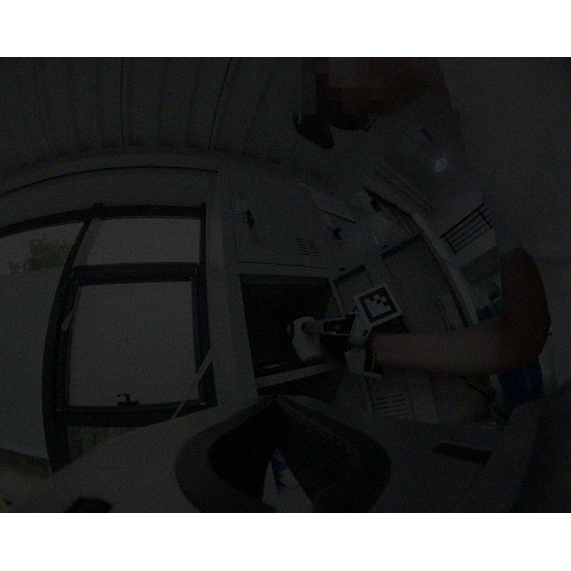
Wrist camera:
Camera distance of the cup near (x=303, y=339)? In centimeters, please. 39.2 centimeters.
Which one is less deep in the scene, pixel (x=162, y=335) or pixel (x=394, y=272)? Pixel (x=394, y=272).
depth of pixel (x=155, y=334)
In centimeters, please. 79.6 centimeters.
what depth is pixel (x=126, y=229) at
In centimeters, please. 108.1 centimeters.
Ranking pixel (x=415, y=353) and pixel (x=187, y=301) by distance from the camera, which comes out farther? Pixel (x=187, y=301).
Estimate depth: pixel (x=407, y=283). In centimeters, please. 35.1 centimeters.
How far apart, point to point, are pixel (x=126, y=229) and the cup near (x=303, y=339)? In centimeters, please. 156.6 centimeters.
